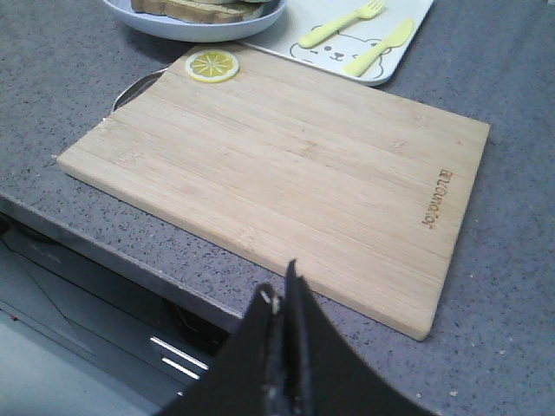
(1) Which is the closer of the two, the spot at pixel <316, 377> or the spot at pixel <47, 81>?
(A) the spot at pixel <47, 81>
(B) the spot at pixel <316, 377>
Solution: (B)
(2) Tell me how far into the scene the spot at pixel <351, 217> sits, measured from the camera.
(A) 34.1 cm
(B) 22.0 cm
(C) 82.0 cm
(D) 52.9 cm
Solution: (A)
(3) what is distance of the spot at pixel <529, 26> to the camera
(A) 89.8 cm
(B) 38.4 cm
(C) 58.7 cm
(D) 137.3 cm
Solution: (C)
(4) Q: distance between the spot at pixel <162, 101> and the spot at pixel <352, 107>?
(A) 42.4 cm
(B) 28.4 cm
(C) 19.0 cm
(D) 12.7 cm
Solution: (C)
(5) Is the spot at pixel <87, 181> farther from the camera than the spot at pixel <352, 107>, or is it the other way around?
(A) the spot at pixel <352, 107>
(B) the spot at pixel <87, 181>
Solution: (A)
(6) How much is the distance from the spot at pixel <351, 217> to the spot at pixel <529, 26>?
(A) 45.2 cm
(B) 31.1 cm
(C) 21.4 cm
(D) 65.8 cm
Solution: (A)
